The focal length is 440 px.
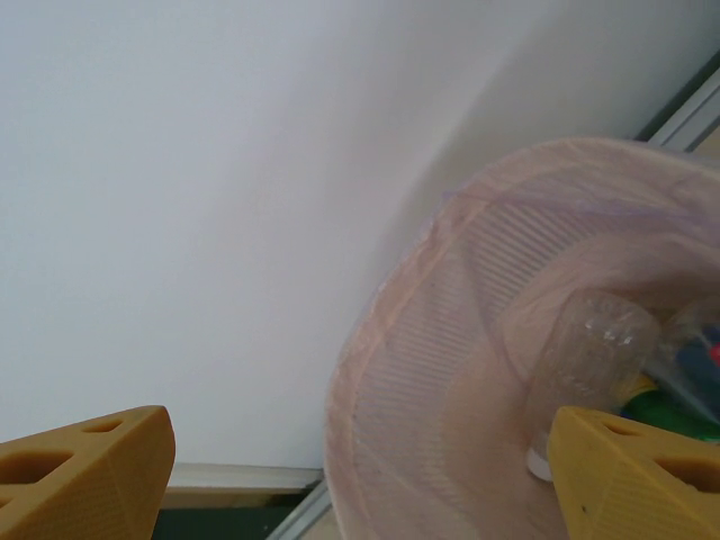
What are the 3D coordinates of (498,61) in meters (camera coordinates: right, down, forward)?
(0.138, -0.201, 0.430)

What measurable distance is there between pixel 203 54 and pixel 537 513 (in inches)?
17.52

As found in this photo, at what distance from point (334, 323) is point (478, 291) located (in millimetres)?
312

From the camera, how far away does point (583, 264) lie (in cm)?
31.4

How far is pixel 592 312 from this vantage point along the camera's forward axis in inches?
12.55

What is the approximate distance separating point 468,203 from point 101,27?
11.31 inches

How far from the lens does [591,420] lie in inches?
3.25

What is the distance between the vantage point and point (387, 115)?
0.428 m

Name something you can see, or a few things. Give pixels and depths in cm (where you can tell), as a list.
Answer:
- clear bottle (585, 350)
- bin (439, 372): 33.1 cm

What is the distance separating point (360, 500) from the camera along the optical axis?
0.269m

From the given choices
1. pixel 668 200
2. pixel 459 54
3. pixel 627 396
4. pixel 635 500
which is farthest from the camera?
pixel 459 54

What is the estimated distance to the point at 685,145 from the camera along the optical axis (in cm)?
45.6

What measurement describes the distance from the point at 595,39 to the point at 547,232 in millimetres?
296

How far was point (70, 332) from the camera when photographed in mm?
468

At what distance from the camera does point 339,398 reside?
0.980ft

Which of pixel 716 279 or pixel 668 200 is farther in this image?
pixel 716 279

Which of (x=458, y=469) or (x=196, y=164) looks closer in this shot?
(x=458, y=469)

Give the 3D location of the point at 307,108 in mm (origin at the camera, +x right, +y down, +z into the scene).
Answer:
(-45, -143, 399)
